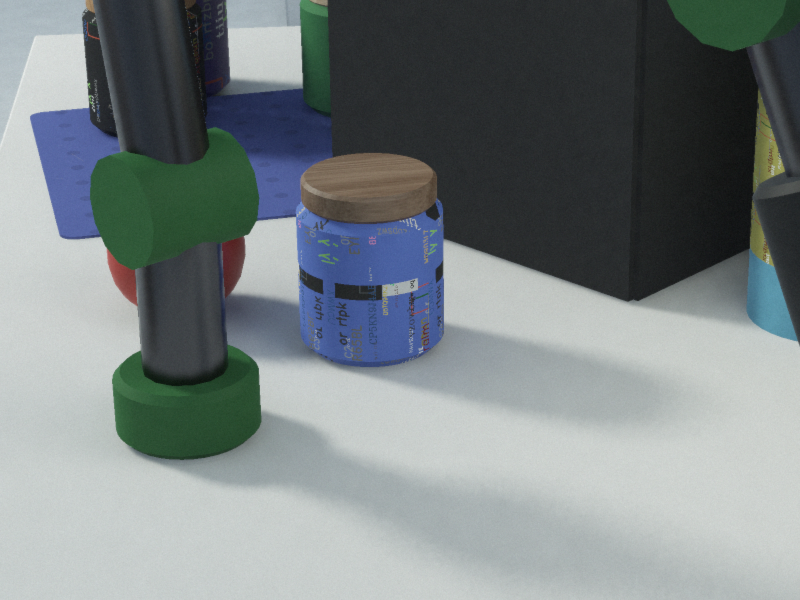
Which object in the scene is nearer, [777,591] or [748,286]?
[777,591]

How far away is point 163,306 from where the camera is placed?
100.3 centimetres

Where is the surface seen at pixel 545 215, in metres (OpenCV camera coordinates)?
(0.085, -0.050, 1.212)

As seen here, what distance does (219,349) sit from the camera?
1023 millimetres

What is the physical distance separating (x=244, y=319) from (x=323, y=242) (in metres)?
0.108

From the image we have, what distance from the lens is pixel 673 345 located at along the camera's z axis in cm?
113.5

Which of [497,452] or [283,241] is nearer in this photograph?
[497,452]

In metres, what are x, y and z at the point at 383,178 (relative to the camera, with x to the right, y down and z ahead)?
(-0.009, -0.065, 1.102)

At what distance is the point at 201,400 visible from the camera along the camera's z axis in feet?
3.310

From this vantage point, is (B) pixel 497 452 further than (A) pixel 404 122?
No

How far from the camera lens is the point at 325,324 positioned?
1.109 m

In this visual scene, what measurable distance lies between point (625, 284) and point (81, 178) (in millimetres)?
408

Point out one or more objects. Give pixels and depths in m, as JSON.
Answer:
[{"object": "jar", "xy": [370, 259], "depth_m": 1.085}]

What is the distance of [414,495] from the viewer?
98.5cm

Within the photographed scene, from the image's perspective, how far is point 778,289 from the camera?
3.721 feet

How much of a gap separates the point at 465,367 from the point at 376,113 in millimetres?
238

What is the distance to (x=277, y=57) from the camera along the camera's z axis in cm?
164.6

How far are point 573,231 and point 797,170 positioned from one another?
557 millimetres
